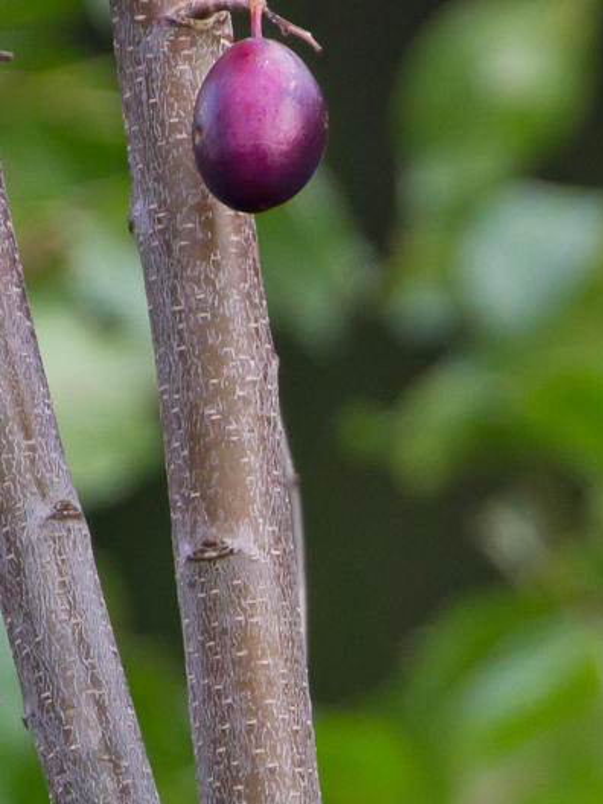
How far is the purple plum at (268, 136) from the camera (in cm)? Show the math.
Opposite edges: (255, 37), (255, 214)
Real span ≈ 4.2 cm
Span in pixels = 214 - 37 = 177 px
Focal length ≈ 23200 px
Depth = focal length × real span / span in pixels = 23200 × 4.2 / 177 = 550.5 cm
